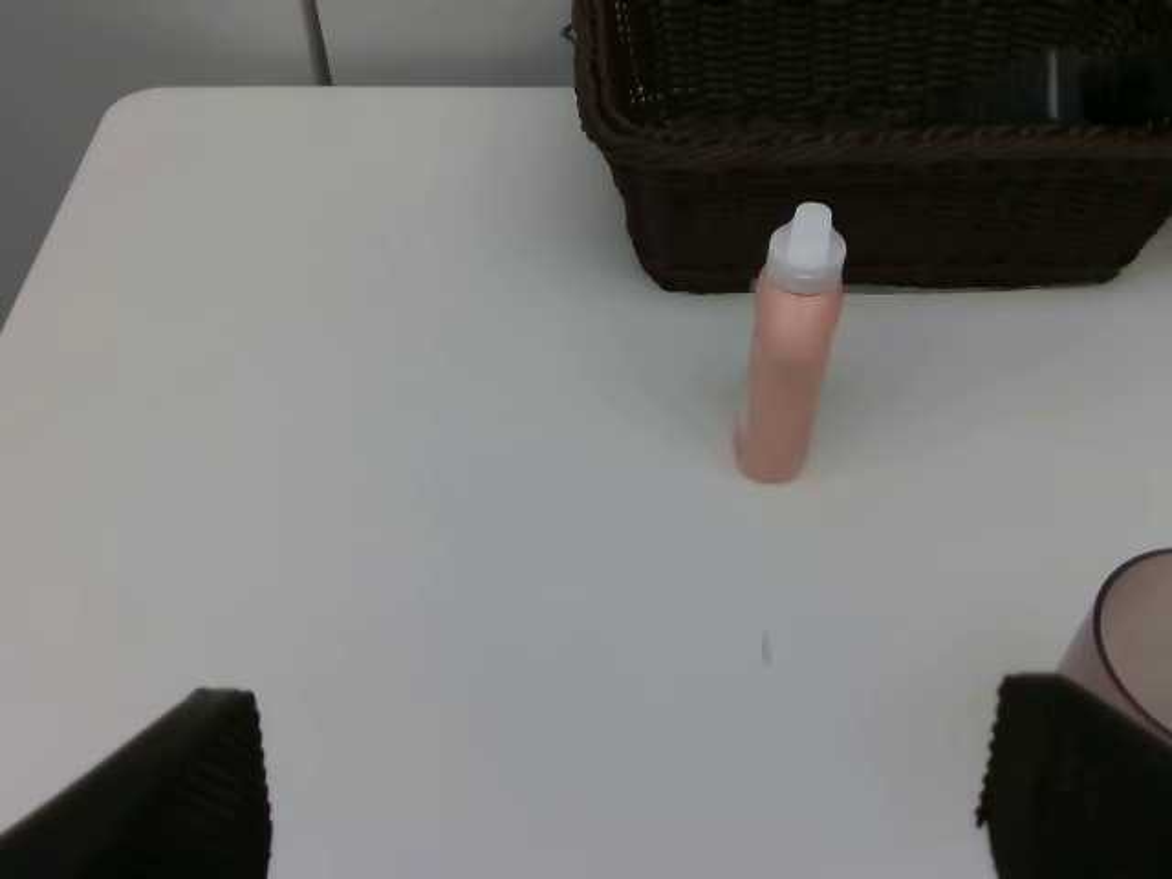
### In top-left-origin pixel coordinates, is the y of the bottle at (799, 284) minus the y of the mauve cup positive or negative?
A. negative B. positive
A

### To put the mauve cup on the opposite side of the bottle at (799, 284) in the camera's view, should it be moved left or right?
A. right B. left
B

### Suppose someone exchanges the positions of the mauve cup and the bottle at (799, 284); where would the mauve cup sit relative to the bottle at (799, 284) in the photo, right or left?
A. right B. left
B

